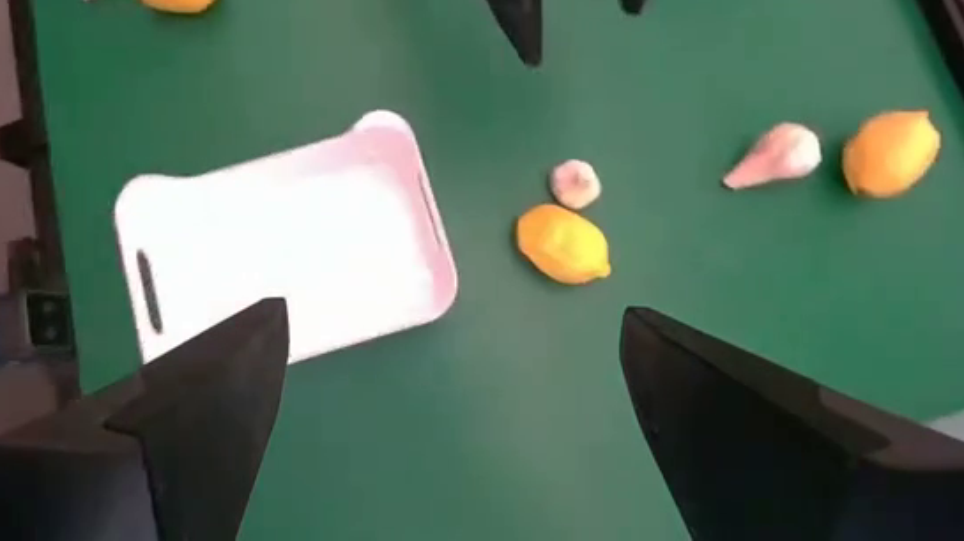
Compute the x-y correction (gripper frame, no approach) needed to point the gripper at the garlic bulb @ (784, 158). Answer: Right 260 mm, down 44 mm
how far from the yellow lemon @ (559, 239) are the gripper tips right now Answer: Approx. 298 mm
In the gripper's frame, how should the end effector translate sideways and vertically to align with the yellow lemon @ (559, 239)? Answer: Right 92 mm, down 91 mm
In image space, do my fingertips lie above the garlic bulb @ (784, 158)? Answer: No
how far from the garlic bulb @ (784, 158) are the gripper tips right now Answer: Approx. 405 mm
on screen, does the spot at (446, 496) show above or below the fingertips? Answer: Below
